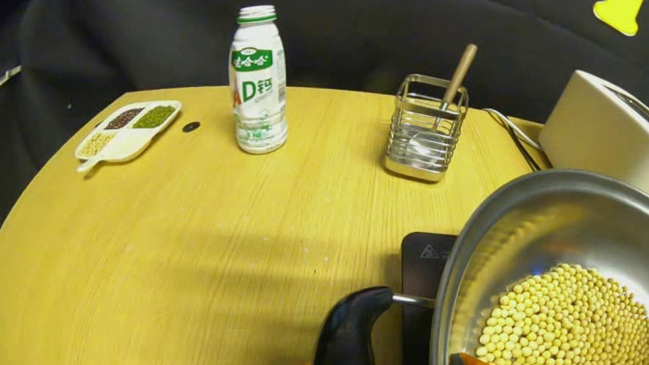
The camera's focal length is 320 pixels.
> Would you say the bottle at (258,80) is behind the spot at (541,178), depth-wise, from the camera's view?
yep
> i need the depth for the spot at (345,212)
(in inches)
Roughly 12.0 in.
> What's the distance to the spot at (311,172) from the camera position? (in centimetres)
35.6 cm from the camera.
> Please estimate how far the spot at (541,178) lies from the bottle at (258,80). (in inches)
approx 11.3 in
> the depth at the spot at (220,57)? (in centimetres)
56.8 cm or so.
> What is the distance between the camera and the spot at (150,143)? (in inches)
Roughly 16.4 in.
